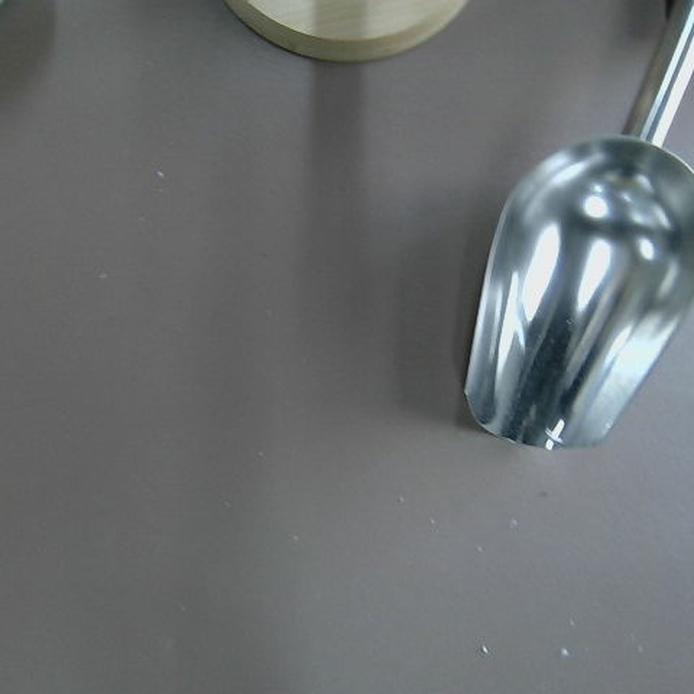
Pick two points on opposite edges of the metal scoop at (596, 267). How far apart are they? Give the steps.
Actual size ≈ 21.4 cm
Edge pixels: (545, 446), (662, 38)
Apparent size = √((662 - 545)² + (446 - 38)²) = 424 px
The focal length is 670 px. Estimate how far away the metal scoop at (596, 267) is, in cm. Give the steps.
Distance = focal length · actual size / apparent size = 670 · 21.4 / 424 = 33.8 cm
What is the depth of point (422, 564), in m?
0.326
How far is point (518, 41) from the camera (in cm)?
34.6
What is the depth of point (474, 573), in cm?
32.8
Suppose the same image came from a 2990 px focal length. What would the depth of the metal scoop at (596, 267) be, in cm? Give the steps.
Distance = focal length · actual size / apparent size = 2990 · 21.4 / 424 = 150.9 cm
